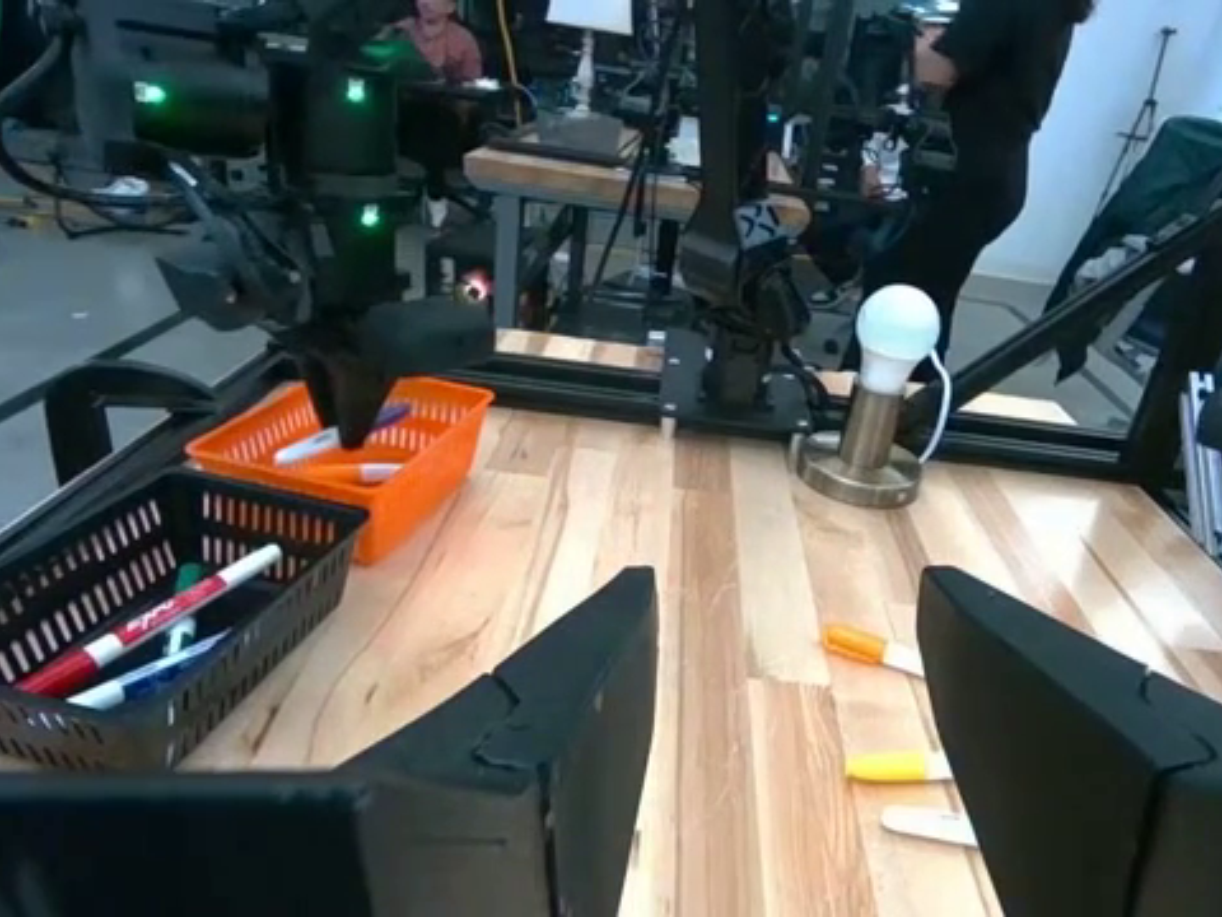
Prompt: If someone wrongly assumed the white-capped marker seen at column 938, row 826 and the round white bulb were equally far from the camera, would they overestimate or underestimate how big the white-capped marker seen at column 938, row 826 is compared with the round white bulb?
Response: overestimate

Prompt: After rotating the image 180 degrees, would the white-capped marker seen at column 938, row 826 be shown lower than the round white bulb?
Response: no

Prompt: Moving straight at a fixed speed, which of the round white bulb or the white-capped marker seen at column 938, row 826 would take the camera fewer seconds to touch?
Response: the white-capped marker

